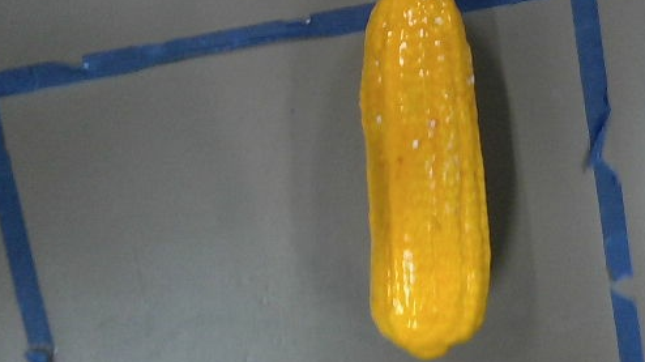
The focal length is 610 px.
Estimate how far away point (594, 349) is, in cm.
24.7
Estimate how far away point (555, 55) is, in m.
0.23
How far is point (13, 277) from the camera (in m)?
0.24
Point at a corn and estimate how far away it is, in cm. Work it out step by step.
Pixel: (427, 194)
Edge pixels: (367, 163), (481, 157)
Apparent size = √((481 − 367)² + (163 − 157)²) = 114 px
True size ≈ 3.8 cm
Distance = focal length × true size ÷ apparent size = 610 × 3.8 ÷ 114 = 20.3 cm
